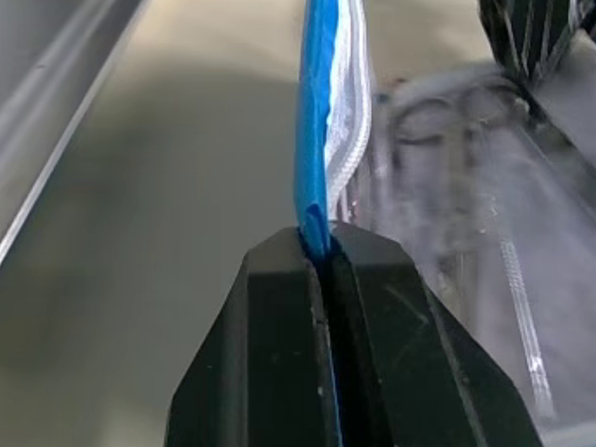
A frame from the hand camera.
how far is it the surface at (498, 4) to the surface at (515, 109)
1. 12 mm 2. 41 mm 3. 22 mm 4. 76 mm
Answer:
2. 41 mm
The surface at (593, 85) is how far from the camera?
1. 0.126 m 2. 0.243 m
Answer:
2. 0.243 m
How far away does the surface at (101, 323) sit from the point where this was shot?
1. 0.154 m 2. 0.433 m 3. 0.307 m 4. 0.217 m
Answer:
1. 0.154 m
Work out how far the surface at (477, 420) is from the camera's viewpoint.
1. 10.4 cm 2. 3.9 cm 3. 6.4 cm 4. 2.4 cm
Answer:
3. 6.4 cm
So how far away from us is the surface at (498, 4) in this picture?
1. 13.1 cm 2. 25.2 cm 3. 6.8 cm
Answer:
2. 25.2 cm
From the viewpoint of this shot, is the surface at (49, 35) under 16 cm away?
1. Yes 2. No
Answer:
2. No
